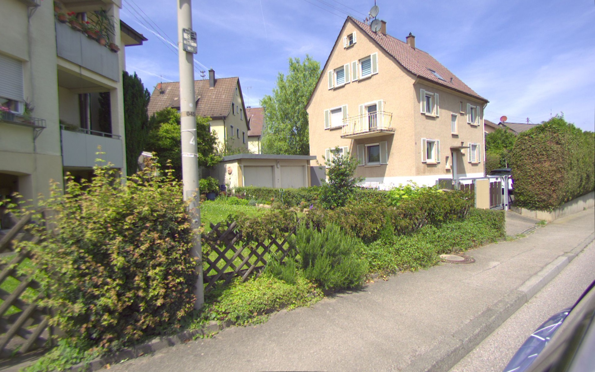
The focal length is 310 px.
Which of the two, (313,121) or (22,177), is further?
(313,121)

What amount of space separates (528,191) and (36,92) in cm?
1695

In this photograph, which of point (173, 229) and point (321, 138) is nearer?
point (173, 229)

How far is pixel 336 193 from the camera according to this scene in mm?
11102

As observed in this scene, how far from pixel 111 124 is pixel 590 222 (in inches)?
710

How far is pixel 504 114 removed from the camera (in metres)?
45.6

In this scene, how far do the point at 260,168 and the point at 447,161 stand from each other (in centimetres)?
1205

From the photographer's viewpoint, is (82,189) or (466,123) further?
(466,123)

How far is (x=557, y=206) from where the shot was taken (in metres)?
11.8

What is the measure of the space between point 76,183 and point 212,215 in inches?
318

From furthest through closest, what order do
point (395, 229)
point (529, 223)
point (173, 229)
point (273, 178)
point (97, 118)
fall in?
point (273, 178)
point (97, 118)
point (529, 223)
point (173, 229)
point (395, 229)

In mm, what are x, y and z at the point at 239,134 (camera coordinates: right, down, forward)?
(-6671, -5740, 38016)

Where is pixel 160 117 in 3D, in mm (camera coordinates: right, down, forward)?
(-7167, -3378, 16585)

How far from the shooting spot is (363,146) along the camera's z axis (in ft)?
65.0

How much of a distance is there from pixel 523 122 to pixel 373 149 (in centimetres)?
5487

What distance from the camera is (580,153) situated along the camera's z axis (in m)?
13.2

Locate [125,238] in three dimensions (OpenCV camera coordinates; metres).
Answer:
(-3.93, 1.25, 7.17)

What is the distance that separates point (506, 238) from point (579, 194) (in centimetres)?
1132

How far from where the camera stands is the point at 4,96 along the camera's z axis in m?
7.54

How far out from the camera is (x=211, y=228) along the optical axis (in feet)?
25.9

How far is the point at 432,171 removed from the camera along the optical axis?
60.3 feet

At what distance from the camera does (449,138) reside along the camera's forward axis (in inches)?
780

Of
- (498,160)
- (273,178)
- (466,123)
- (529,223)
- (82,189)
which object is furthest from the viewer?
(498,160)
